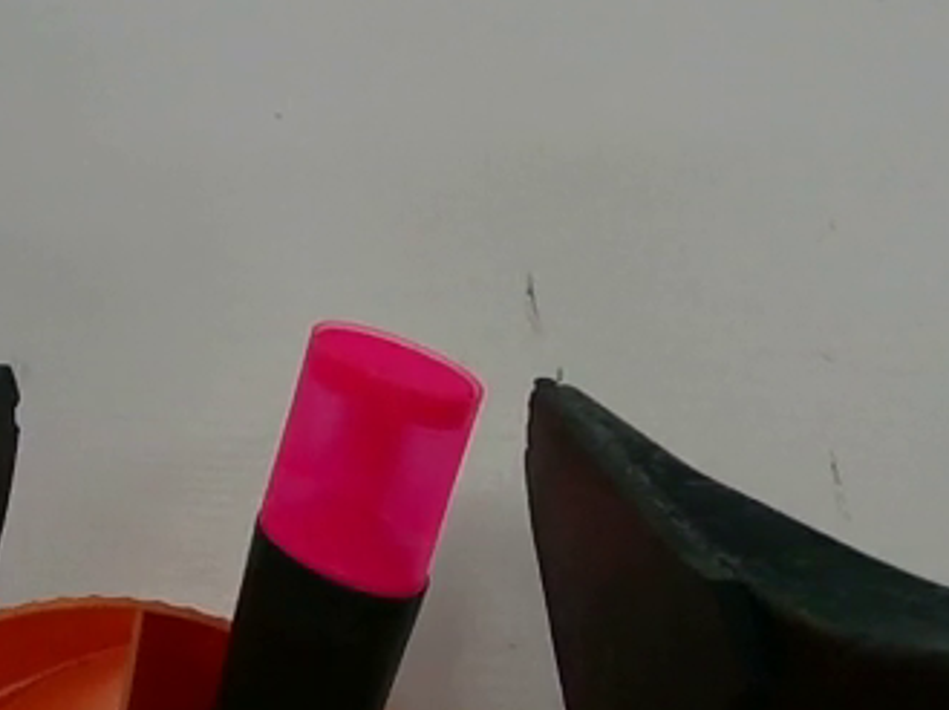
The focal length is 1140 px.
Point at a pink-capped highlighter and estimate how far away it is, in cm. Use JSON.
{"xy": [382, 414], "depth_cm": 15.4}
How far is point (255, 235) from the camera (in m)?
0.322
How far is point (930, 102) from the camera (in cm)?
30.6
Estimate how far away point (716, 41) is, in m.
0.322
